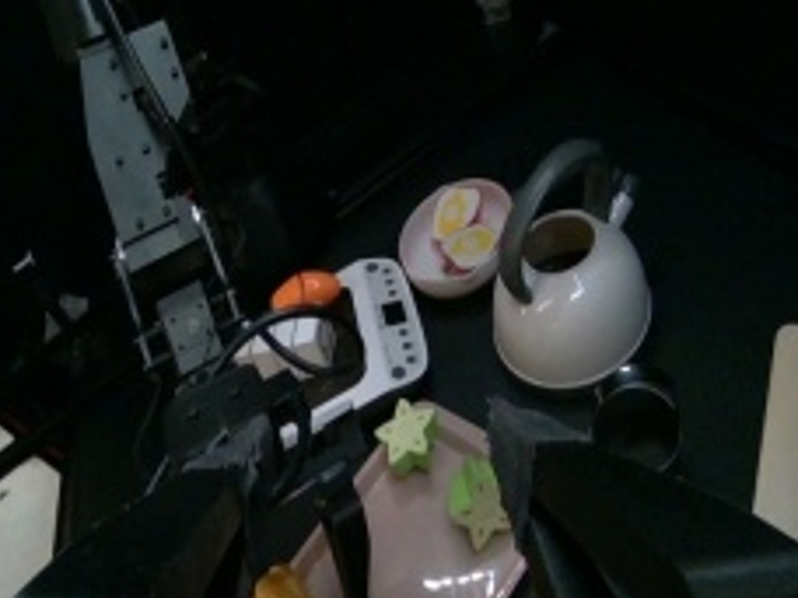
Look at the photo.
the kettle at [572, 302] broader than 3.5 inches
yes

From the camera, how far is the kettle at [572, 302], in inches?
16.0 inches

